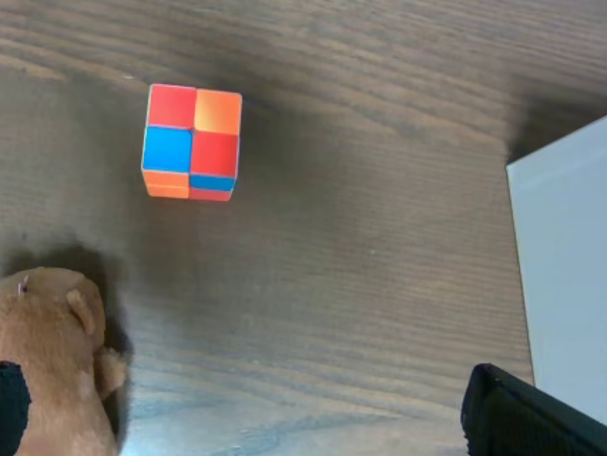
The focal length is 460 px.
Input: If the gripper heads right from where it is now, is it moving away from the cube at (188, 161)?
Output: yes
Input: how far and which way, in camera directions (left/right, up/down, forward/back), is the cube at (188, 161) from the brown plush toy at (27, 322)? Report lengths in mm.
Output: right 63, up 74 and forward 47
